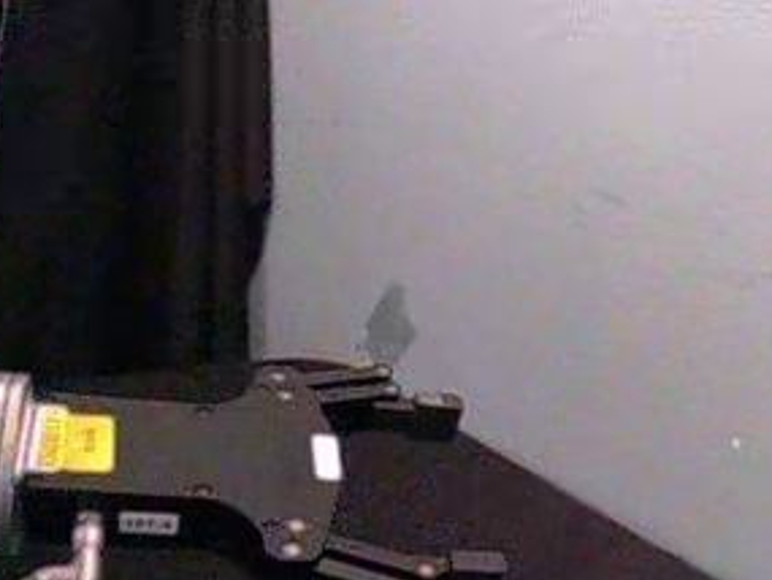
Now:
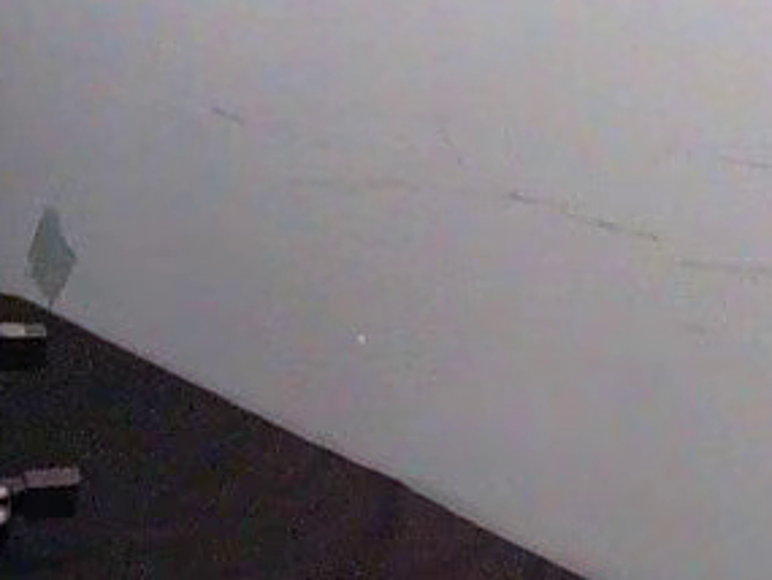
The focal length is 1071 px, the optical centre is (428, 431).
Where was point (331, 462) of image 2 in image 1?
[687, 572]
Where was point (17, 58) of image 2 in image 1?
[385, 133]
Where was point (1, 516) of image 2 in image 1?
out of view
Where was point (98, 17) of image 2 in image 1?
[479, 95]
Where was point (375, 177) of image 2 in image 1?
out of view
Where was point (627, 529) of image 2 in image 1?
out of view
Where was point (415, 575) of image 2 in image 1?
out of view
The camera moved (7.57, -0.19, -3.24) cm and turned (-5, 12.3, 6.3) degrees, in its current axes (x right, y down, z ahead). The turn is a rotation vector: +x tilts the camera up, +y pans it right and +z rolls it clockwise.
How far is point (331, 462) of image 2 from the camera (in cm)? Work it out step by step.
Same point in image 1: (687, 572)
Lens distortion: small
Without the rotation = (687, 572) rotated by (5, -12.3, -6.3) degrees = (460, 459)
Disparity in x = 460 − 331 = 129 px
Pixels from centre = 460 − 428 = 32 px
Depth = (focal length × move right − pixels from centre × move ahead) / disparity = (1071 × 7.57 − 32 × (-3.24)) / 129 = (8107.47 − (-103.68)) / 129 = 8211.15 / 129 = 63.7 cm
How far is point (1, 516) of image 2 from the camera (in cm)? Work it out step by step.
Same point in image 1: out of view, so can't triangulate
Estimated depth ≈ 35.1 cm
